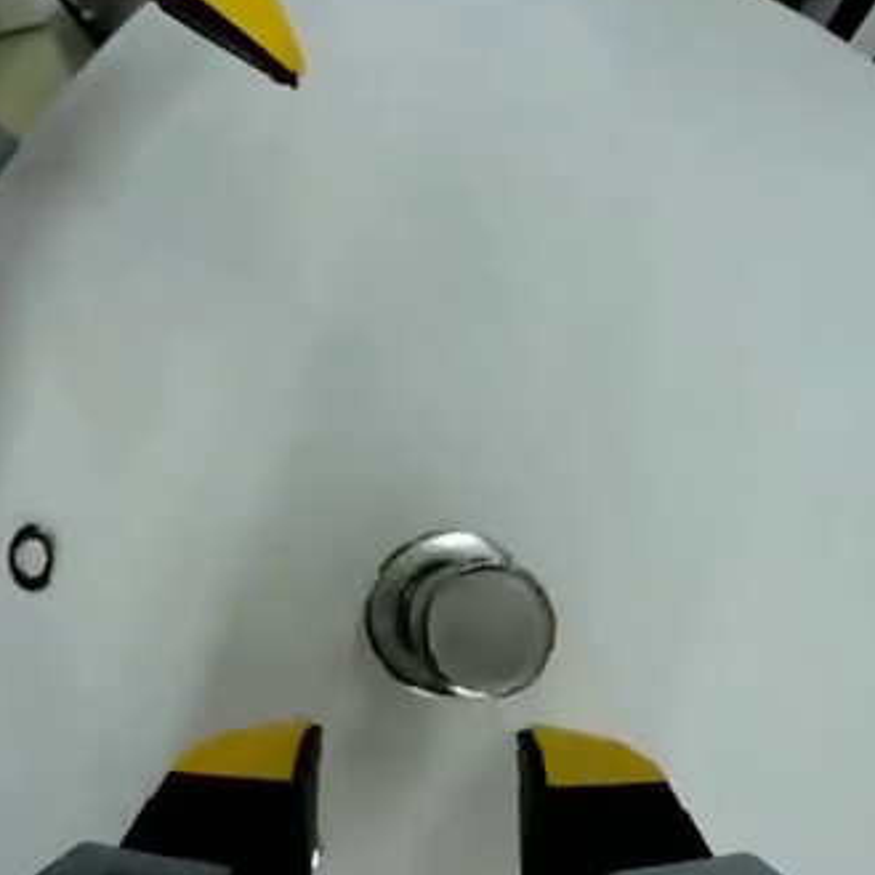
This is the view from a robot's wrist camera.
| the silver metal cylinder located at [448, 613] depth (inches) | 2.8 |
